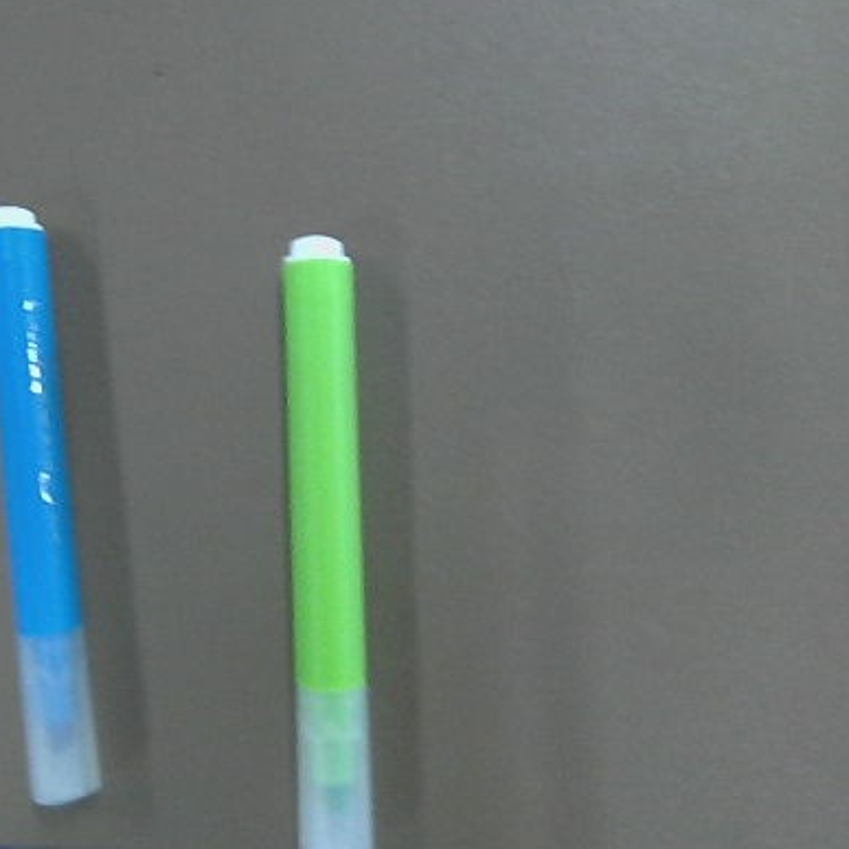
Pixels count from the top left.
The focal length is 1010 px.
The green marker seen at (323, 521) and the blue pen seen at (38, 496) sit about 0.07 m from each other.
End to end, the blue pen spans about 0.14 m.
